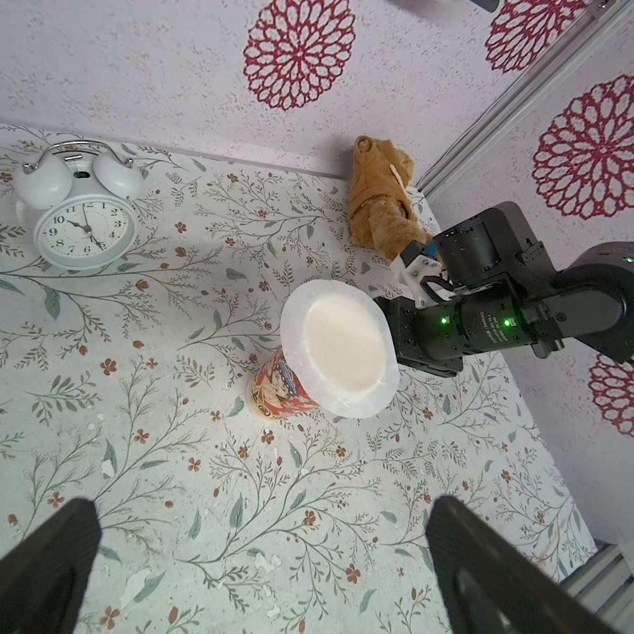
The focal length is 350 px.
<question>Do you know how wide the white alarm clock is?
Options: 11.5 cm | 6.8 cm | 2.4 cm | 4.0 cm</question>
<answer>11.5 cm</answer>
